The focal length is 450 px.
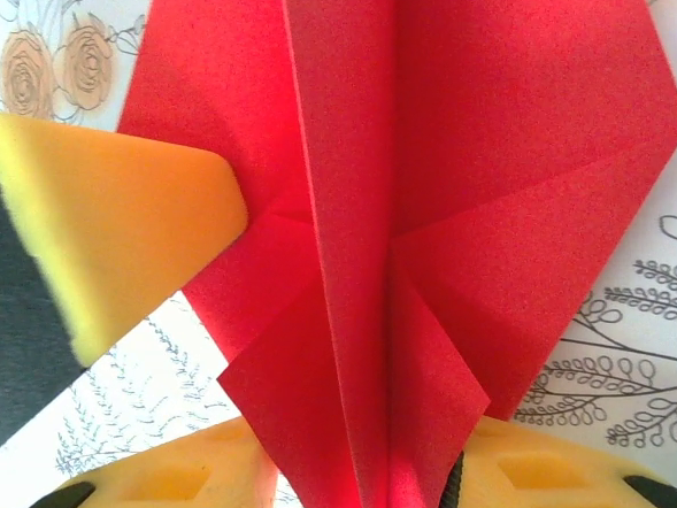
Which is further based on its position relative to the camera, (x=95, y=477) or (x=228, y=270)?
(x=228, y=270)

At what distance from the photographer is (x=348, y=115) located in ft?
0.21

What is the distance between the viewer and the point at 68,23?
0.498 feet

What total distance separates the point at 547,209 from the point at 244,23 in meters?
0.06

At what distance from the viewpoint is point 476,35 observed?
0.08 meters

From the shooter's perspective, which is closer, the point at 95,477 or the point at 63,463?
the point at 95,477

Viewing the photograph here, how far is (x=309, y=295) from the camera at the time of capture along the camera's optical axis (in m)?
0.09

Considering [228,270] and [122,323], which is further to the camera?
[228,270]

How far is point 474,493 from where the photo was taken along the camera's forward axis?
6.3 centimetres

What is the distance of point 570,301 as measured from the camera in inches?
3.06

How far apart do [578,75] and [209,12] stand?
0.212 ft

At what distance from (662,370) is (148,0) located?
0.507 ft

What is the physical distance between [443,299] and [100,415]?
15.5cm

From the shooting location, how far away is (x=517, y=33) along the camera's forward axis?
0.07 meters

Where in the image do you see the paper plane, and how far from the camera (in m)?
(439, 155), 0.084 m

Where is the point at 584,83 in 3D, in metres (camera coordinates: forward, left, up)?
(0.072, -0.040, 0.028)

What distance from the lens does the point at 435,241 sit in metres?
0.09

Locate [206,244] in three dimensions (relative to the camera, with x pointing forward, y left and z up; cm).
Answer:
(7.8, 2.3, 0.2)
